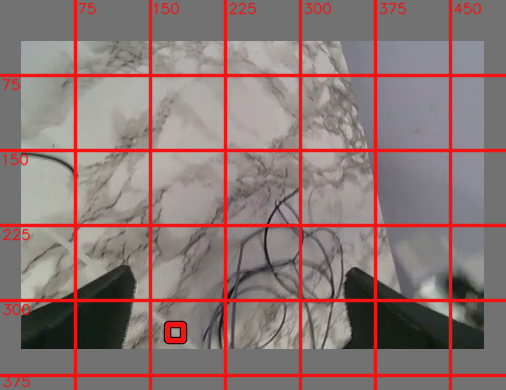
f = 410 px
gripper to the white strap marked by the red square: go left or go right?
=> Left
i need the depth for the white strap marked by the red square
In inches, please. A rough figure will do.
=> 12 in
